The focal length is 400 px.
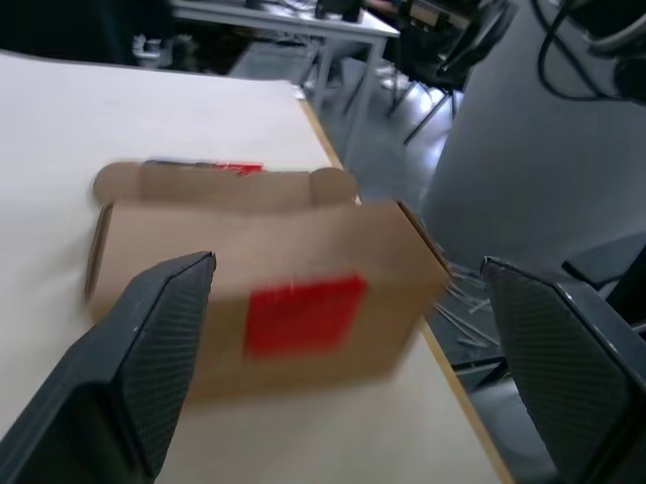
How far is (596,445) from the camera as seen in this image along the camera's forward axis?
0.208 feet

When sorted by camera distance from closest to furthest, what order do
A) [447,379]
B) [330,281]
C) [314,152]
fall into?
[330,281] < [447,379] < [314,152]

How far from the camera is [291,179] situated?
0.372 metres

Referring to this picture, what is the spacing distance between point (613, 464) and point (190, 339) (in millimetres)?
78

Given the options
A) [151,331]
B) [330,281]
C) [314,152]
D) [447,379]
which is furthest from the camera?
[314,152]

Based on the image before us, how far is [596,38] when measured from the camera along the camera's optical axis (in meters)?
0.290

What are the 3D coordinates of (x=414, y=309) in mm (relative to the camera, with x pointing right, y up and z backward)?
(48, -35, -211)

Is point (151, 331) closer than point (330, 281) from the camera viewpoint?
Yes

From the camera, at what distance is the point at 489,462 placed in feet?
0.733

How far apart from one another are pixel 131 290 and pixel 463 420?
23.1 cm

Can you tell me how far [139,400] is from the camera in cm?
6.3

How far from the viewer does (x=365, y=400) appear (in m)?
0.239

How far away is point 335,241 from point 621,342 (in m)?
0.152

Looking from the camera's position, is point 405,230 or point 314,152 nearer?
point 405,230

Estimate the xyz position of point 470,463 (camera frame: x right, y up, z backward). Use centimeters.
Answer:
(8.4, -12.5, -22.3)

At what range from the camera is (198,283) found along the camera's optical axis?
9.1 centimetres

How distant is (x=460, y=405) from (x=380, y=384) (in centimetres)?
5.3

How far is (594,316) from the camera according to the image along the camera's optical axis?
0.067 metres

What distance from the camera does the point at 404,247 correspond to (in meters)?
0.213

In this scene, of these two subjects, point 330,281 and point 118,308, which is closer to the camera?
point 118,308

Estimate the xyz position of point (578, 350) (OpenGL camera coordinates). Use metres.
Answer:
(0.043, -0.018, -0.067)

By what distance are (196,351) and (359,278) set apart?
0.360 ft
